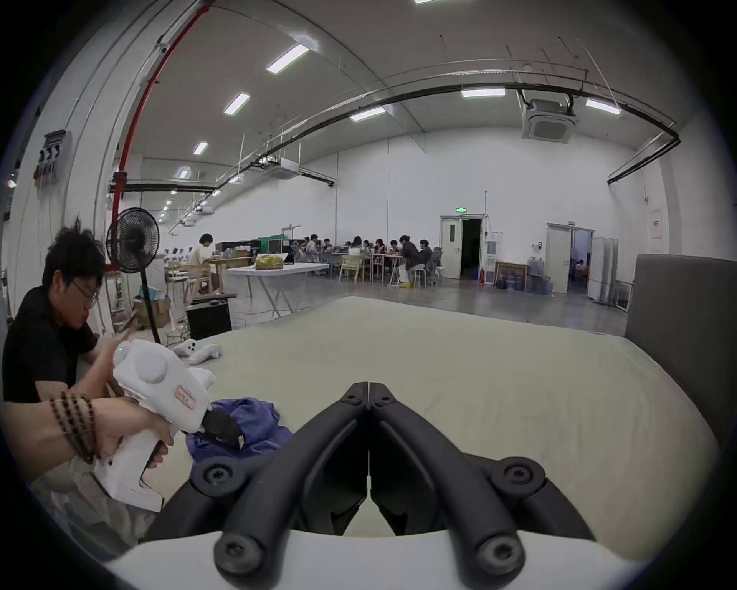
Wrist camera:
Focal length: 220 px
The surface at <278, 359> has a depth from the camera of 2.2 feet.
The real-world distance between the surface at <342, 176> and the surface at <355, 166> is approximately 2.5 feet.
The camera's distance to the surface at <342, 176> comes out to 27.3 feet.
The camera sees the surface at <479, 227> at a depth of 20.8 feet.
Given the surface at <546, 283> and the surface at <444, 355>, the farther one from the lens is the surface at <546, 283>.
